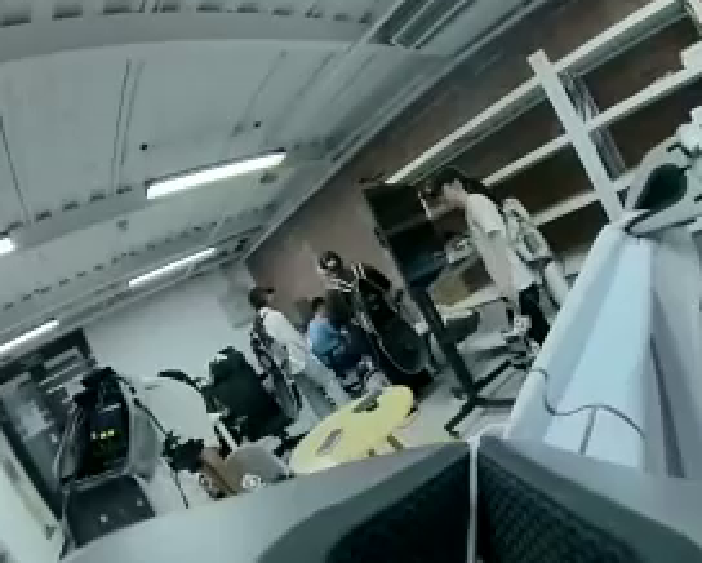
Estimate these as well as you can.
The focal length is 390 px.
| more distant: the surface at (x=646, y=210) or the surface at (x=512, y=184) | surface at (x=512, y=184) |
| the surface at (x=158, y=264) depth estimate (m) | 4.59 |
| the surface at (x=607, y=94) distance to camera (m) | 2.17 |
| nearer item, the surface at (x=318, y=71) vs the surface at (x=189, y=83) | surface at (x=189, y=83) |
